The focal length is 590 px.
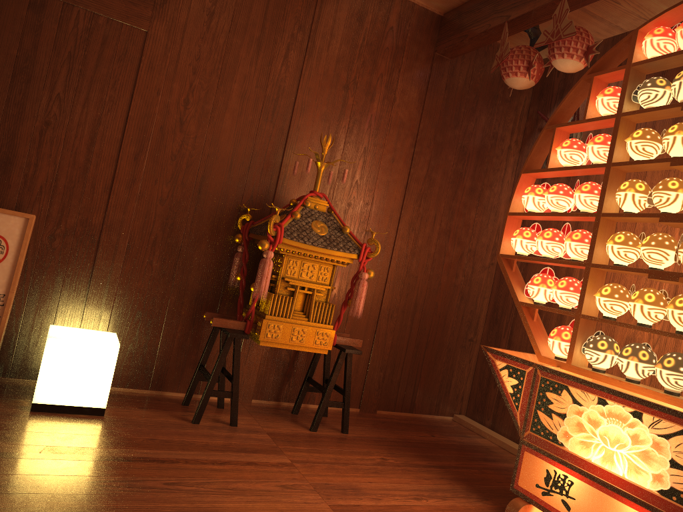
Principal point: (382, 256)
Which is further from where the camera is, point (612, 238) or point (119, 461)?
point (612, 238)

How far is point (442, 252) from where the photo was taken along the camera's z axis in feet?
12.6

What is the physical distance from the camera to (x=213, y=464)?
2.28 metres

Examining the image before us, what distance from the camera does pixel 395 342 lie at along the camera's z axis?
3.71 meters

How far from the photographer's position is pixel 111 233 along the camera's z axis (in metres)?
2.91

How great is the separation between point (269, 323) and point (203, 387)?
69cm

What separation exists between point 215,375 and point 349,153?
1495mm

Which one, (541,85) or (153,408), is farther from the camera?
(541,85)

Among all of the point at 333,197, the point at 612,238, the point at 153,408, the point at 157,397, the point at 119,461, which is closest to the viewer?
the point at 119,461

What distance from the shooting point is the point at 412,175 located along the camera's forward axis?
368 cm

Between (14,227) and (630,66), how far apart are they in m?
2.83

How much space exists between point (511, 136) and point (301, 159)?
1523mm

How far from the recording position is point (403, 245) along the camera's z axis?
12.1 ft

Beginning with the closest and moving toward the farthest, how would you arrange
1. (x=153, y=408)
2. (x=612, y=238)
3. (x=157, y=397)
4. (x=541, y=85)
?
(x=612, y=238)
(x=153, y=408)
(x=157, y=397)
(x=541, y=85)

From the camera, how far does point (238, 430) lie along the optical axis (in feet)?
9.05

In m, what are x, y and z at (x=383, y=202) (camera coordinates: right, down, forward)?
(0.01, -0.33, 3.61)

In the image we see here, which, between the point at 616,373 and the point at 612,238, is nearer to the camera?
the point at 612,238

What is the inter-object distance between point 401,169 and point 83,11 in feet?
6.12

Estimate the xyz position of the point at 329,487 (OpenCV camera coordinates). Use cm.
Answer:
(-21, 90, 229)

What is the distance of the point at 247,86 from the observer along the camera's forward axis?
318cm

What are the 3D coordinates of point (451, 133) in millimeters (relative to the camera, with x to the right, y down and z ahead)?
(445, -788, 3798)

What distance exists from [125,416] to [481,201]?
249cm

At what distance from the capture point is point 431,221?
377 centimetres
